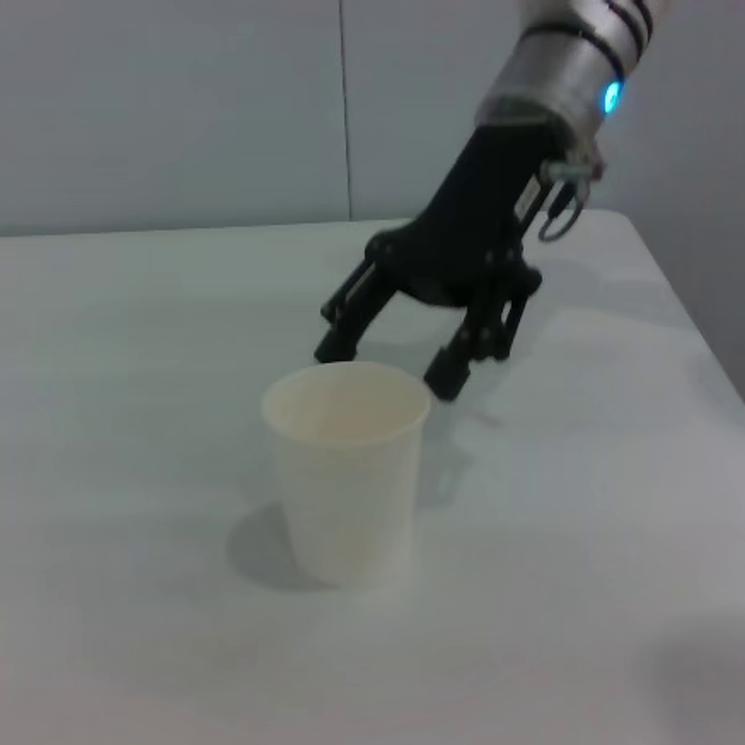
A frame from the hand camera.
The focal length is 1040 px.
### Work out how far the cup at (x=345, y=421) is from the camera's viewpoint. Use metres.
around 0.459 m

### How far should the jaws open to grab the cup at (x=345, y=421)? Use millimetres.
around 59 mm

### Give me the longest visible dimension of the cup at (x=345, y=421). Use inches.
around 3.8 in

